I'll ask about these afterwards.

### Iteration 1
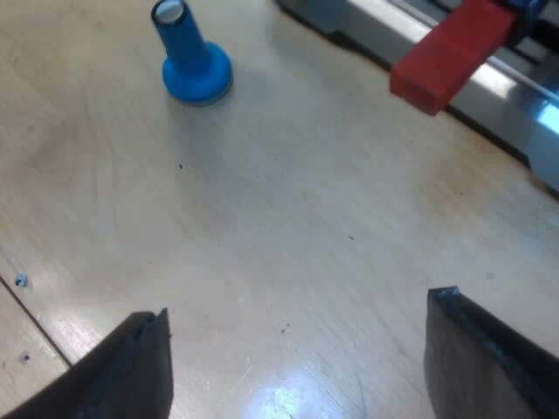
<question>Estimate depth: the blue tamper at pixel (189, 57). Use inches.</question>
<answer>14.1 inches</answer>

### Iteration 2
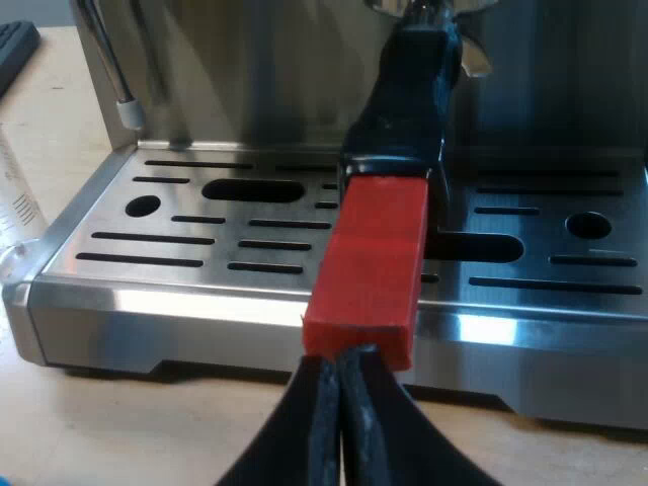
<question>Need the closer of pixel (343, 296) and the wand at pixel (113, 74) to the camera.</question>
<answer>Pixel (343, 296)</answer>
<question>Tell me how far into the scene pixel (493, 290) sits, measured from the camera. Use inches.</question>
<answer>10.1 inches</answer>

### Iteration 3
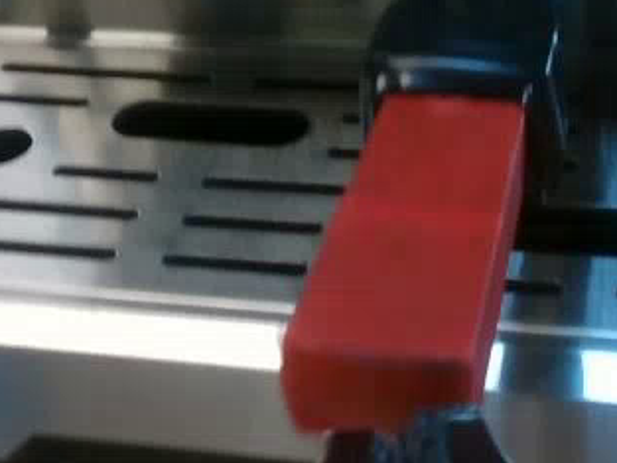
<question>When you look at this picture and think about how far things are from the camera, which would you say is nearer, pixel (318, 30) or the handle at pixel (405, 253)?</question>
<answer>The handle at pixel (405, 253)</answer>
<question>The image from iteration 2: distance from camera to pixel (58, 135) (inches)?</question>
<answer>20.4 inches</answer>
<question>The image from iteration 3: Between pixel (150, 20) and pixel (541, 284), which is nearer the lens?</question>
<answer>Pixel (541, 284)</answer>
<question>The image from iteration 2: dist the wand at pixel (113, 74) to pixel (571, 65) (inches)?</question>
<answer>9.1 inches</answer>
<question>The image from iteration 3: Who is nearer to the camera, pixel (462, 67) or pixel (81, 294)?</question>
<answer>Pixel (462, 67)</answer>
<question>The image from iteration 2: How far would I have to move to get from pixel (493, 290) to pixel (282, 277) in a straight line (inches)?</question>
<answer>3.6 inches</answer>
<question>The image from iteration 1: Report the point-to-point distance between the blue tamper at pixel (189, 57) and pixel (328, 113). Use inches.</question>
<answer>4.0 inches</answer>
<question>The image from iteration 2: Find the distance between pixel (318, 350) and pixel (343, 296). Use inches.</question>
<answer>0.5 inches</answer>
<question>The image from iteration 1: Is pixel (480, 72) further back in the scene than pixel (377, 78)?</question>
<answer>No</answer>
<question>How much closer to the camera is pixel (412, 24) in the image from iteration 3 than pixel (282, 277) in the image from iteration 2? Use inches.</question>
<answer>4.4 inches</answer>
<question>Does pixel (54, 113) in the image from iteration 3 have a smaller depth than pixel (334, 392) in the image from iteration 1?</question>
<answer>No</answer>
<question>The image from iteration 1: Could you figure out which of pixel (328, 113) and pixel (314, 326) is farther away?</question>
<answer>Pixel (328, 113)</answer>
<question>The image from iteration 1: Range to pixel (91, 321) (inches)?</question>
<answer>13.3 inches</answer>
